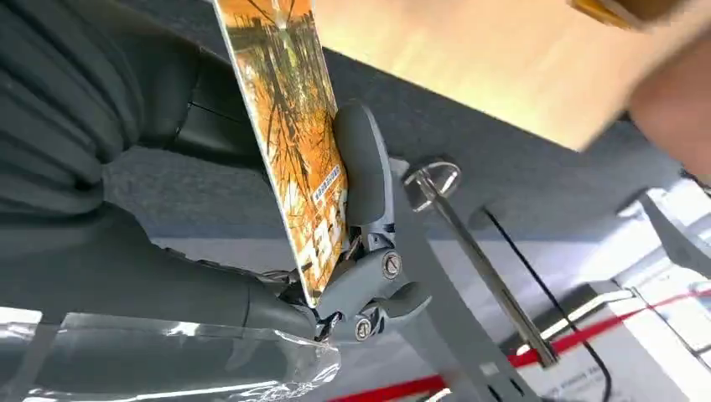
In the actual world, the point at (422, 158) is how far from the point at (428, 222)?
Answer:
21.7 in
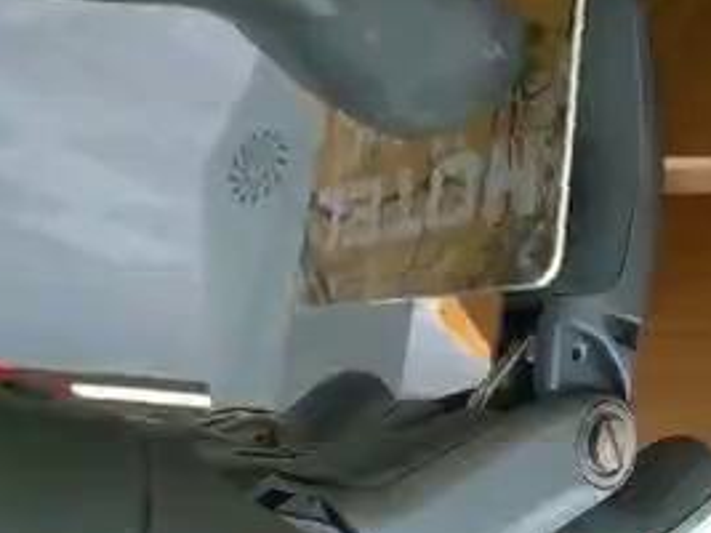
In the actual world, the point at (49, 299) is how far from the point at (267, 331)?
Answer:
98.2 in
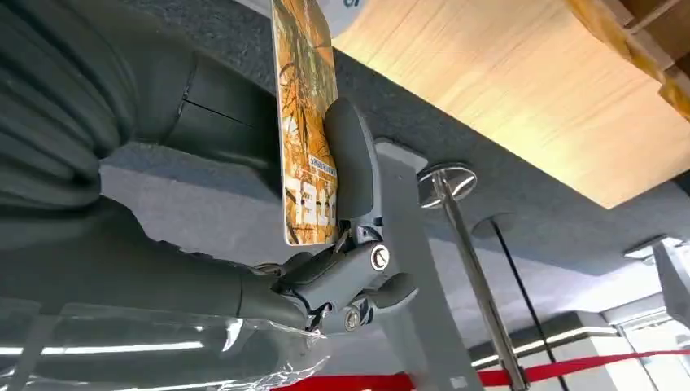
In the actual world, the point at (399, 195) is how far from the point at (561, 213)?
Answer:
58.3 in
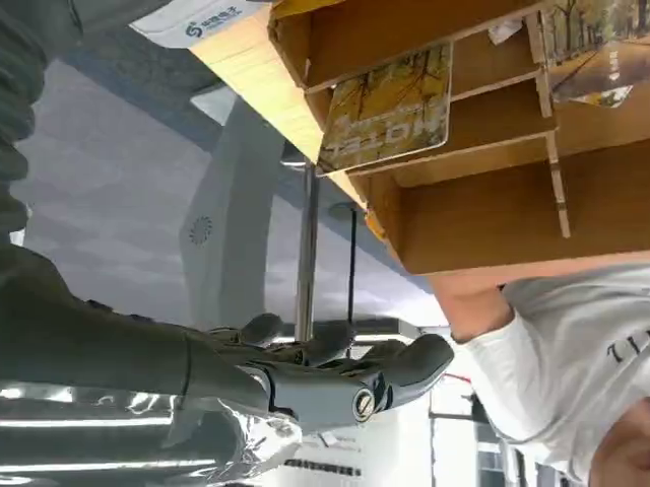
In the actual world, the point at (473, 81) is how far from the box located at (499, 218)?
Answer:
3.8 in
